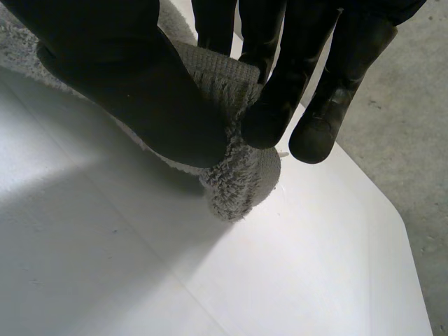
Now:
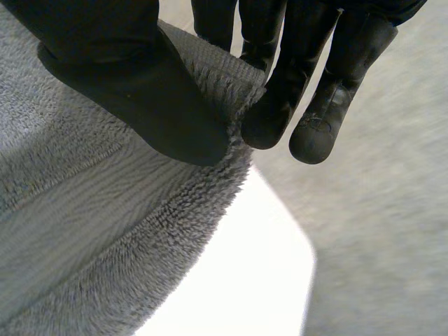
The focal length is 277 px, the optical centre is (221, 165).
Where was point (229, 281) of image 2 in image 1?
[343, 235]
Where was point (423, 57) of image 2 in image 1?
out of view
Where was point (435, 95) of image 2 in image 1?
out of view
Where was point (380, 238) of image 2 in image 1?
out of view
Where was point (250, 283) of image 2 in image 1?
[362, 239]
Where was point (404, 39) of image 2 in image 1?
out of view
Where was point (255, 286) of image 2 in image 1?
[367, 243]
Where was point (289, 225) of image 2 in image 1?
[369, 184]
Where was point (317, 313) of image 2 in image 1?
hidden
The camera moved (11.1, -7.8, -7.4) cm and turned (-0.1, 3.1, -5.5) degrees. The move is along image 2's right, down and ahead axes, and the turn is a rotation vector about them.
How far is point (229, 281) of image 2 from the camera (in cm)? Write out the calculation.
Same point in image 1: (343, 235)
Lens distortion: small
With the camera's turn undone = (343, 235) rotated by (0.1, -3.1, 5.5) degrees = (318, 243)
Shift in x = 318 − 229 = 89 px
Pixels from centre = 318 − 221 = 97 px
Depth = (focal length × move right − pixels from centre × move ahead) / shift = (277 × 11.1 − 97 × (-7.4)) / 89 = (3074.7 − (-717.8)) / 89 = 3792.5 / 89 = 42.6 cm
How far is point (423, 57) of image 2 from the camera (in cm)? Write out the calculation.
Same point in image 1: out of view, so can't triangulate
Depth by eye ≈ 49.5 cm
